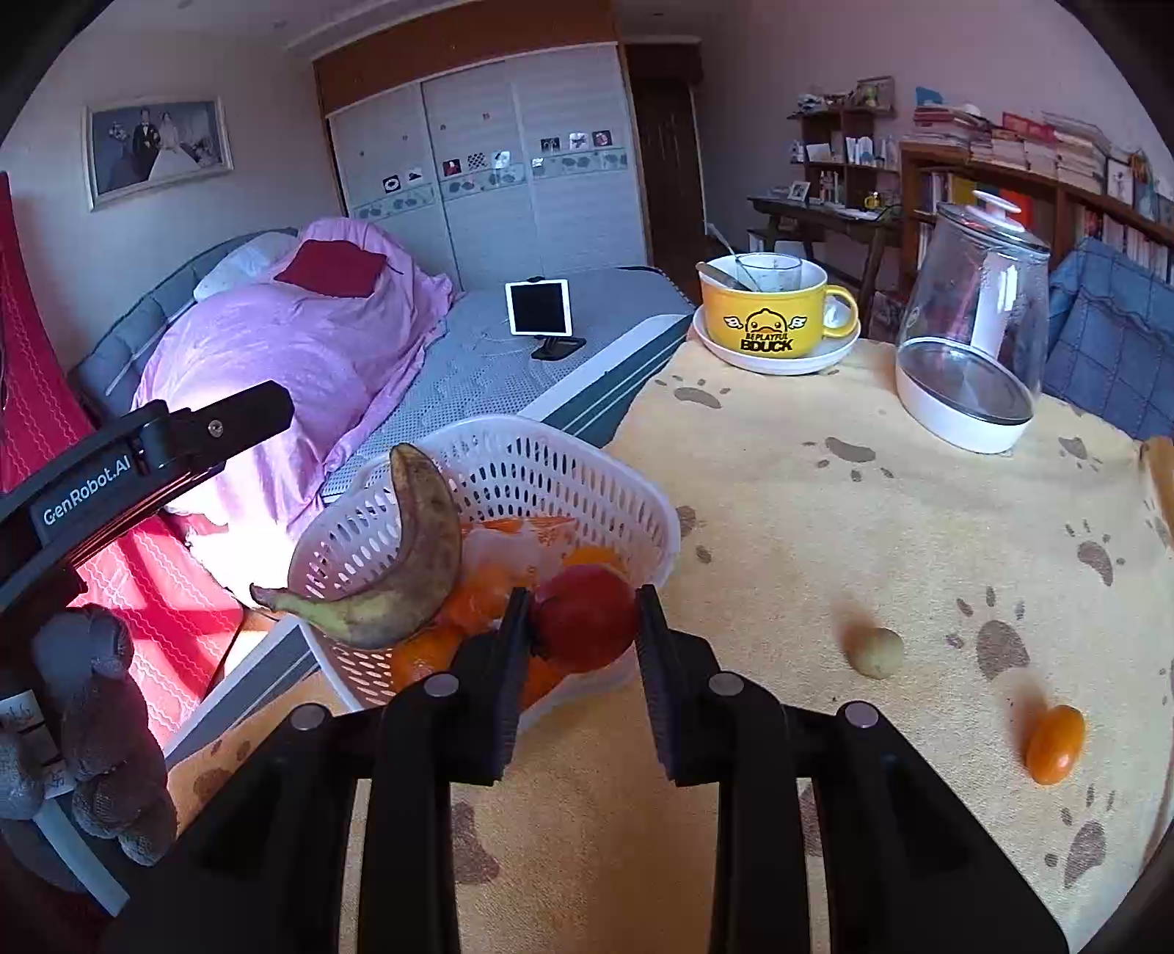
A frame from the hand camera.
Is the pixel column number of the banana @ x=405, y=597 higher than that of the image's centre column?
no
Turn this picture upside down. Is the small red tomato @ x=585, y=610 then on the left or right of the banana @ x=405, y=597?
left
If the rule is 'grab the small red tomato @ x=585, y=610 unless it is closer to the camera than the orange @ x=425, y=654', should the small red tomato @ x=585, y=610 be grabbed?
no
